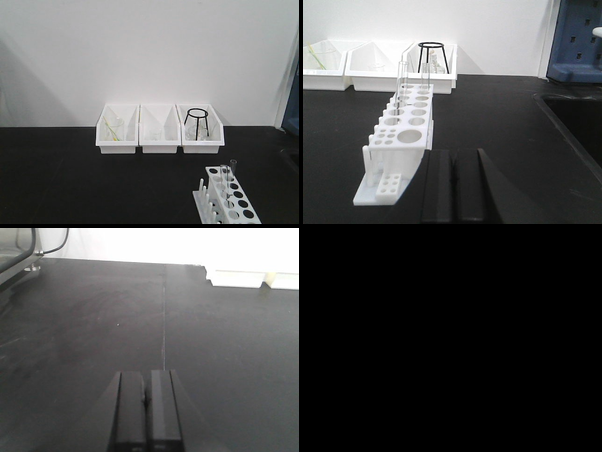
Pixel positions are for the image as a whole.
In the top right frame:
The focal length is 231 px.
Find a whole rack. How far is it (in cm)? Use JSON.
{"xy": [403, 135], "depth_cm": 30.3}
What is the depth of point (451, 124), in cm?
51.6
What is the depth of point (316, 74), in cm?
64.3
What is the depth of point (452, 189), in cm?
8.2
